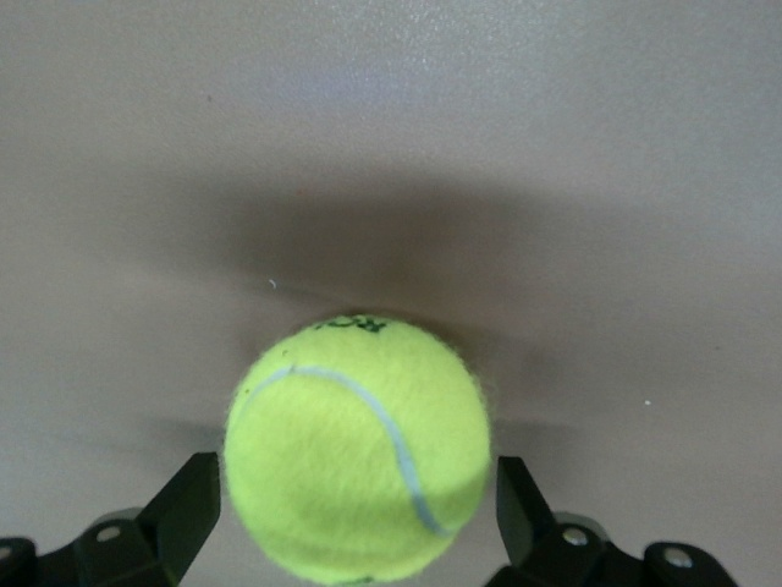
In the gripper's camera frame, the direction toward the tennis ball is up.
The camera is separated from the tennis ball by 10 centimeters.
